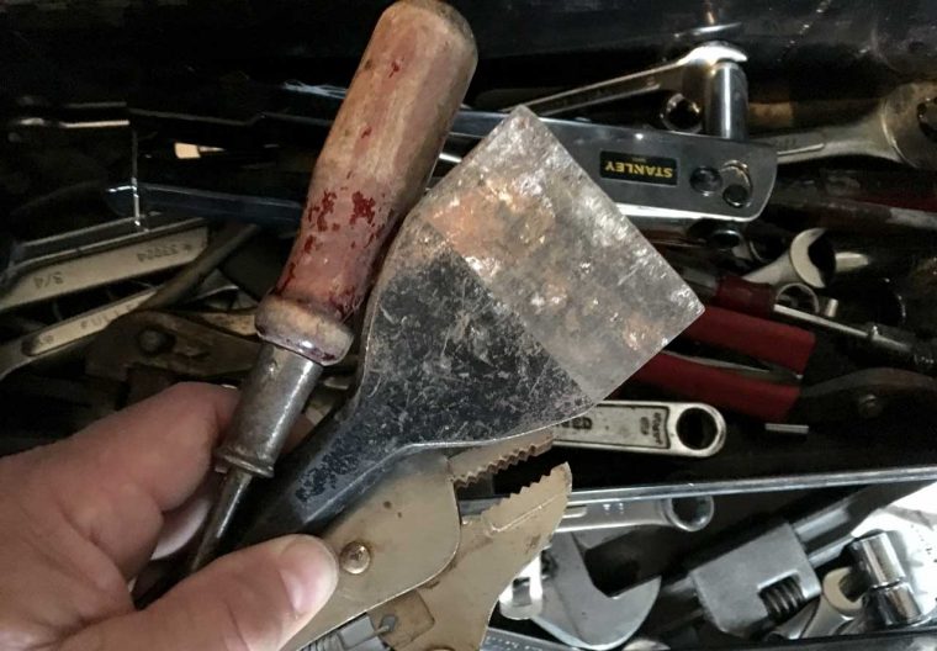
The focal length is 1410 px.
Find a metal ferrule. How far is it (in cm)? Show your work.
Pixel: (268, 409)
Endpoints: (241, 467), (295, 353)
Size in the image = √((295 − 241)² + (467 − 353)²) = 126 px
True size ≈ 3.7 cm
Depth = focal length × true size / size in the image = 1410 × 3.7 / 126 = 41.4 cm
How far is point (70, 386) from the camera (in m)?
0.530
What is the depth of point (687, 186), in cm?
50.9
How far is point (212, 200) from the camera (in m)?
0.503
